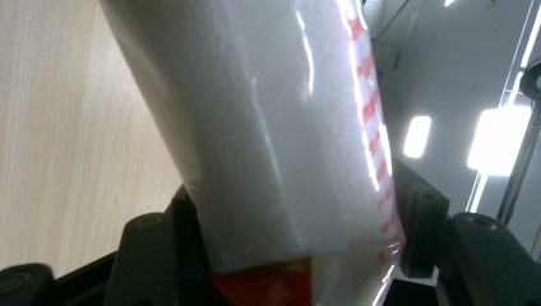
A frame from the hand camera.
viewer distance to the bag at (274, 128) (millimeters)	64
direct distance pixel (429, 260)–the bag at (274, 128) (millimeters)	55
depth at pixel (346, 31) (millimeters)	61
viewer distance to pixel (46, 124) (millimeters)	146
